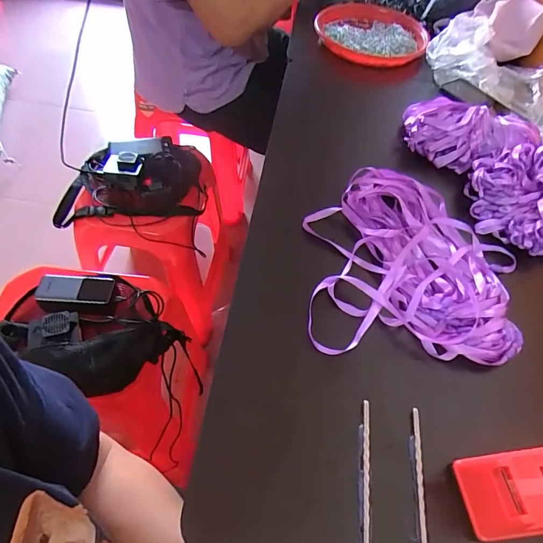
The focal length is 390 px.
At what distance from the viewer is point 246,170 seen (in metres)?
1.750

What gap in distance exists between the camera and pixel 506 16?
2.594ft

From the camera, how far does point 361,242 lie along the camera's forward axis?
19.53 inches

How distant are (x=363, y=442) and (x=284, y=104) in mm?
757

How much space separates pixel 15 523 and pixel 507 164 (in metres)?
0.652

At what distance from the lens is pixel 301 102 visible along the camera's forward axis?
2.920 feet

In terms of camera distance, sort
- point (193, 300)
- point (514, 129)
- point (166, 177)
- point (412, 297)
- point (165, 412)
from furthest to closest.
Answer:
1. point (193, 300)
2. point (166, 177)
3. point (165, 412)
4. point (514, 129)
5. point (412, 297)

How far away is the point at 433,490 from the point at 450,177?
0.458 metres

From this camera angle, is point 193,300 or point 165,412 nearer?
point 165,412

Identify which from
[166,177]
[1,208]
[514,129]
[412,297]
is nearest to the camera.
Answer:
[412,297]

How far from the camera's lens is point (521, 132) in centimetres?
58.0

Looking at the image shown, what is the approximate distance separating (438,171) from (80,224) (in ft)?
2.486

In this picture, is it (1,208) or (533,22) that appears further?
(1,208)

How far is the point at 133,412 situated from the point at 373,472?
0.472 m

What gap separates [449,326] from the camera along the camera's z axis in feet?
1.438

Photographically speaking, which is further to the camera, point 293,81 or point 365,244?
point 293,81

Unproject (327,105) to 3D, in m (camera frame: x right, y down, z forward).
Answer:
(0.129, -0.385, 0.901)

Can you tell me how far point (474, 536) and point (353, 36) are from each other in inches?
34.01

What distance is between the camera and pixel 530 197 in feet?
1.722

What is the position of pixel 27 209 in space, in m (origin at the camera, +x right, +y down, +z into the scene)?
(-0.991, -0.250, 1.584)

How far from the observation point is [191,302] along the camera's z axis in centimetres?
108.9

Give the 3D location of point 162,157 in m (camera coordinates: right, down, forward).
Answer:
(-0.262, -0.272, 0.933)

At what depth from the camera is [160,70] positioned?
1050mm
